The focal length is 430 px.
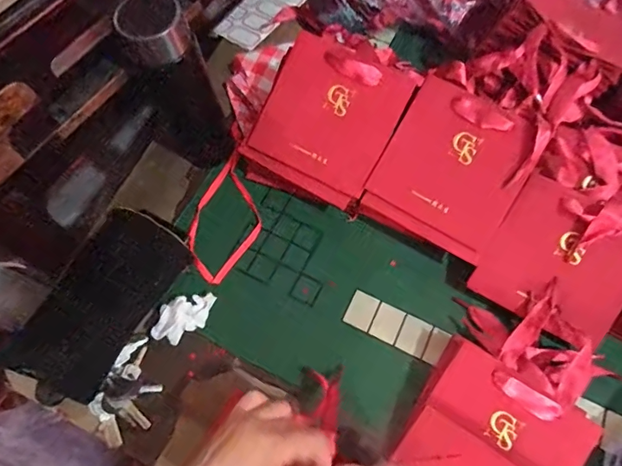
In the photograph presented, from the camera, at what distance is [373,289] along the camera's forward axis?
19.21 inches

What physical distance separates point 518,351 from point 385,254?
0.166 meters

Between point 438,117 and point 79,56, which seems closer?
point 79,56

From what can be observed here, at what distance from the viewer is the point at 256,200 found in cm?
53.0

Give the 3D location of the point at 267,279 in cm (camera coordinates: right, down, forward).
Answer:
(-5.0, 5.4, 49.6)

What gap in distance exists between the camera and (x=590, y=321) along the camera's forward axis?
1.428 feet

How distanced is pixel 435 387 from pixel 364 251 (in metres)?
0.164

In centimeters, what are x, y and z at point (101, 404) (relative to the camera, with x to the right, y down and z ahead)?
(-21.1, 17.2, 43.3)

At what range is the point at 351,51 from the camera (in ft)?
1.552

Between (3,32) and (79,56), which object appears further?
(79,56)

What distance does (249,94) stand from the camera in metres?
0.564

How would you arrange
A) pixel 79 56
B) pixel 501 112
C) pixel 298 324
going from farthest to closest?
1. pixel 298 324
2. pixel 501 112
3. pixel 79 56

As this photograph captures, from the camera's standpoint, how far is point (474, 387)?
404 millimetres

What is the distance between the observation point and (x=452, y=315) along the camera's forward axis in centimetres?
47.0

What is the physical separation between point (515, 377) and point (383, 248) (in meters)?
0.186

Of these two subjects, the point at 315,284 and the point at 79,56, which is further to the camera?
the point at 315,284

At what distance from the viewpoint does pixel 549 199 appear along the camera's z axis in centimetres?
44.7

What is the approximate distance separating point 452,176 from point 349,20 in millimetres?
311

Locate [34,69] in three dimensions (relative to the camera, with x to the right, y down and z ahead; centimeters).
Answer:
(-22.1, -13.1, 34.5)

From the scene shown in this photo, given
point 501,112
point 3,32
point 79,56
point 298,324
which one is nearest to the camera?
point 3,32

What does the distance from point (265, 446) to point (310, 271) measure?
0.697 feet

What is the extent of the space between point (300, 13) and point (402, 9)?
0.148 meters

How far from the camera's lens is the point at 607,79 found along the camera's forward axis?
475 millimetres
